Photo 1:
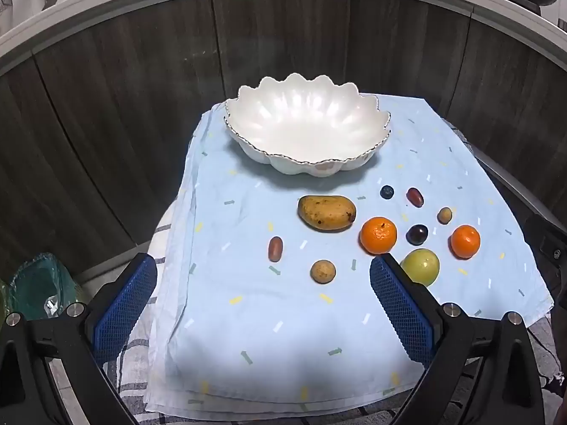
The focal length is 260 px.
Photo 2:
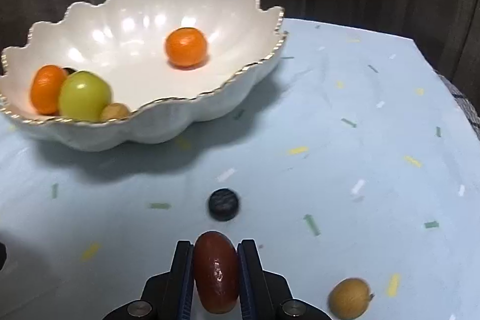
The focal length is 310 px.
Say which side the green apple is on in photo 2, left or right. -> left
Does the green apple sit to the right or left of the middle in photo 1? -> right
